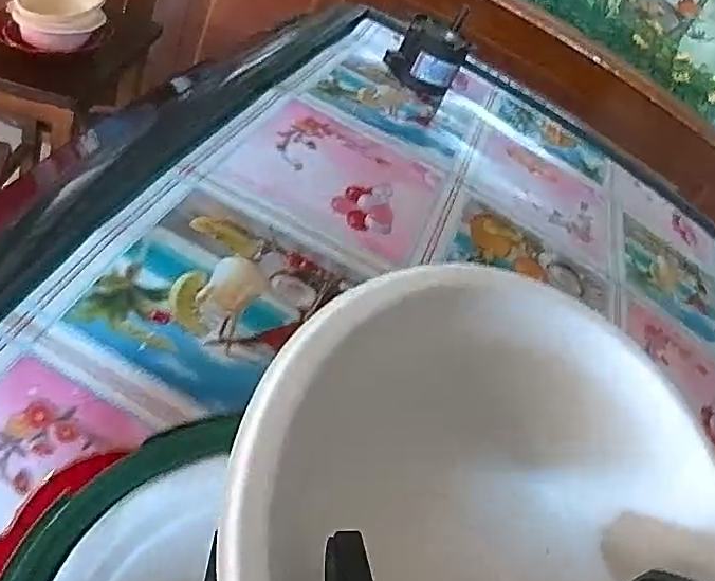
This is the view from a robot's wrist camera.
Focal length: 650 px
white plate pixel ... 123,554
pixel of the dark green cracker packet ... Dark green cracker packet not visible.
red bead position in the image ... Not in the image.
distance between the white bowl seen at 482,469 and the spot at 475,282 ... 4.7cm.
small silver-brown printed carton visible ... No.
